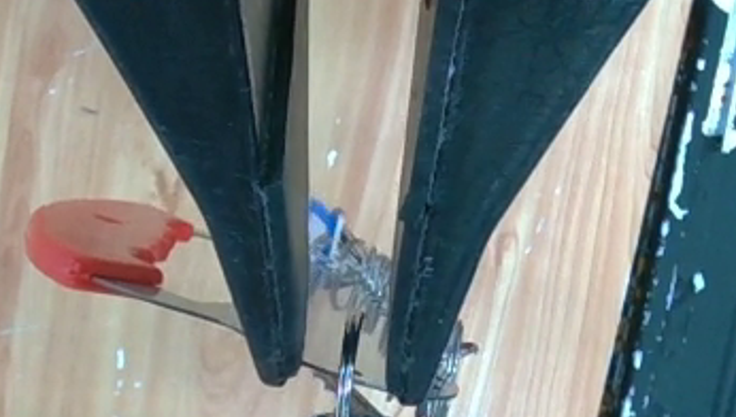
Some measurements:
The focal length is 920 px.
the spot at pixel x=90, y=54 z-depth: 392 millimetres.
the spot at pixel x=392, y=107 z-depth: 400 millimetres.
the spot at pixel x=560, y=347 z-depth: 404 millimetres.
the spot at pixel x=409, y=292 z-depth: 116 millimetres.
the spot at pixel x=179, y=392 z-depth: 395 millimetres.
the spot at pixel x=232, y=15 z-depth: 85 millimetres.
